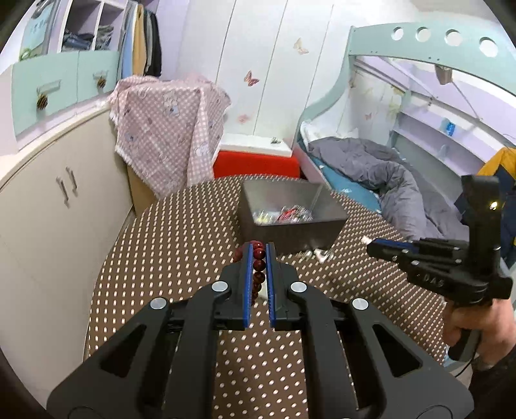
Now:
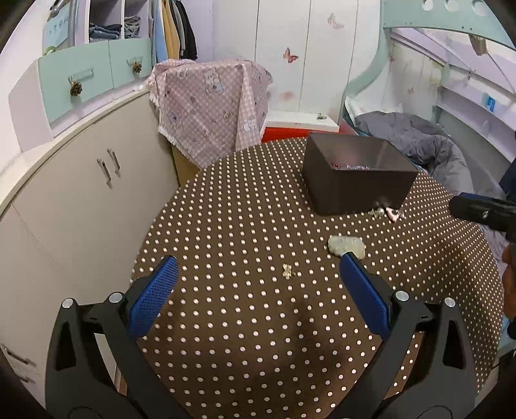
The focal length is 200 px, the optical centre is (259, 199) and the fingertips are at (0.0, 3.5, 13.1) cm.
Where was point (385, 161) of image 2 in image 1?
[317, 206]
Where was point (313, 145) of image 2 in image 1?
[244, 195]
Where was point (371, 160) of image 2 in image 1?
[307, 201]
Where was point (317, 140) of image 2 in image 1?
[249, 188]
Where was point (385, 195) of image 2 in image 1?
[311, 240]
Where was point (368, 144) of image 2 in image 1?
[304, 188]
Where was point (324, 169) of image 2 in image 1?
[250, 220]
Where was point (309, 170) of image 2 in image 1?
[241, 216]
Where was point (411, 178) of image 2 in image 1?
[340, 223]
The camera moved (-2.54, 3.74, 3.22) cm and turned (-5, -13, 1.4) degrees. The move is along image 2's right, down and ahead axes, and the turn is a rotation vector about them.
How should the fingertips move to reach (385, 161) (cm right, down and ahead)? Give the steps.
In image 1: (317, 206)
Lens distortion: too large to triangulate
Estimated depth ≈ 26.9 cm
Right of the camera ≈ 20.2 cm
Down from the camera ≈ -6.0 cm
Offset = (right, down, depth) - fingertips = (20.2, -6.0, 26.9) - (0.0, 3.5, 13.1) = (20.2, -9.5, 13.8) cm
Between the fingers? no
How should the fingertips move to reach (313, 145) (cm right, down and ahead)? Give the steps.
In image 1: (244, 195)
Lens distortion: too large to triangulate
Estimated depth ≈ 22.9 cm
Right of the camera ≈ 6.6 cm
Down from the camera ≈ -6.5 cm
Offset = (right, down, depth) - fingertips = (6.6, -6.5, 22.9) - (0.0, 3.5, 13.1) = (6.6, -10.0, 9.8) cm
Between the fingers? no
